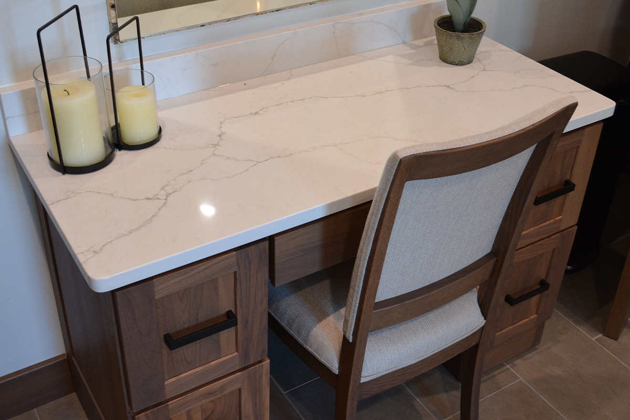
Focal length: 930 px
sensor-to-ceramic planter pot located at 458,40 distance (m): 2.41
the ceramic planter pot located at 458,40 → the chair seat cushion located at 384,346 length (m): 0.86
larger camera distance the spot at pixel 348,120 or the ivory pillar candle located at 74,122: spot at pixel 348,120
